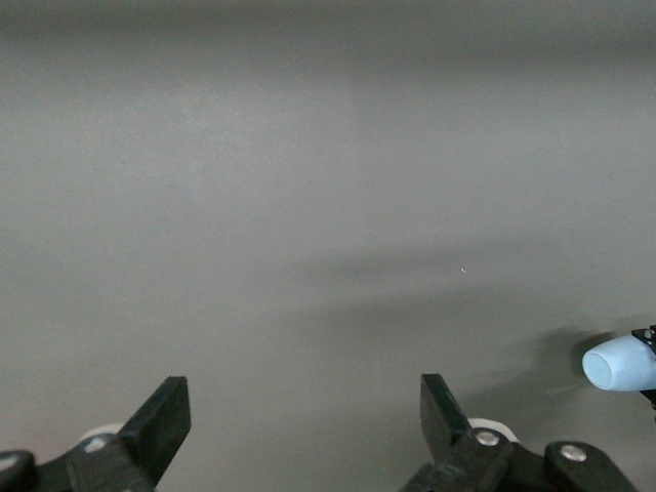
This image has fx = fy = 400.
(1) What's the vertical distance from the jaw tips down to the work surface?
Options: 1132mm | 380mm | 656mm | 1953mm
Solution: 380mm
